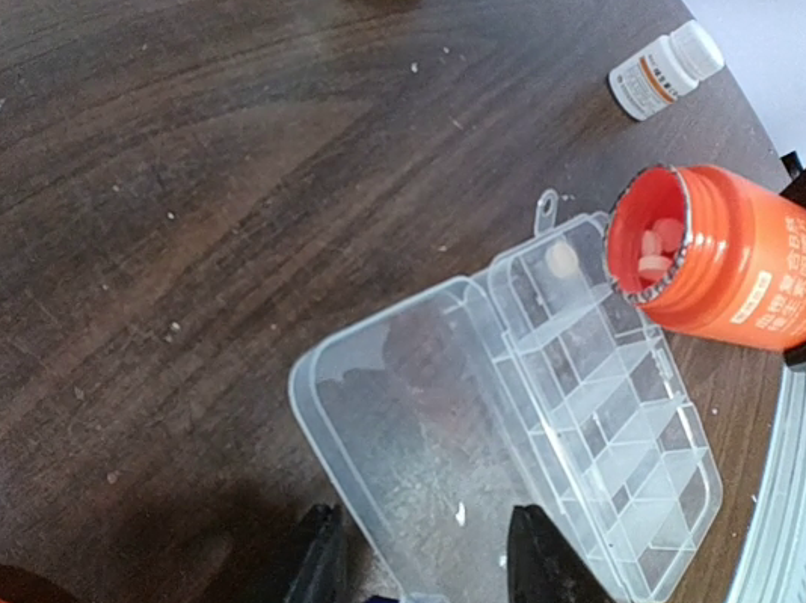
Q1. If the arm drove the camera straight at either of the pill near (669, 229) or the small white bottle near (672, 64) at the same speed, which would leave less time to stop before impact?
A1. the pill

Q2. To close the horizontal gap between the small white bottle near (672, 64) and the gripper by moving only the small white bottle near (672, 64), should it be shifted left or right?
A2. left

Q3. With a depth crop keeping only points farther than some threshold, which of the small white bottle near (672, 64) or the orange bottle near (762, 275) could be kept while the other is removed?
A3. the small white bottle

